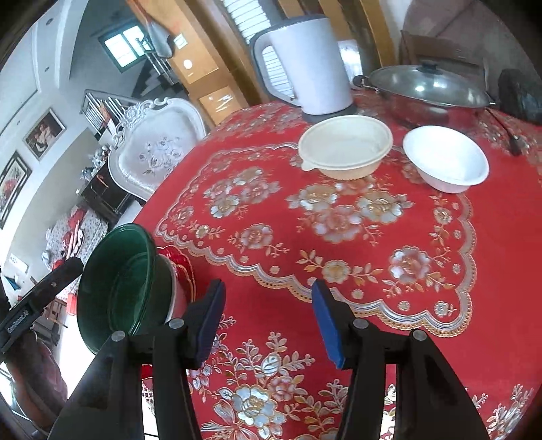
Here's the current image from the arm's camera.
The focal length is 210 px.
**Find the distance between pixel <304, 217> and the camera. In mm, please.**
276mm

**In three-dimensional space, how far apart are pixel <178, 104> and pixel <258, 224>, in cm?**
76.8cm

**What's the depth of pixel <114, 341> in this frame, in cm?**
6.0cm

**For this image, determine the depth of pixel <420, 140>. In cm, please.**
22.4cm

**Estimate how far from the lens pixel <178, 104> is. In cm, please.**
71.7cm

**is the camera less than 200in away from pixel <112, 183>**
Yes

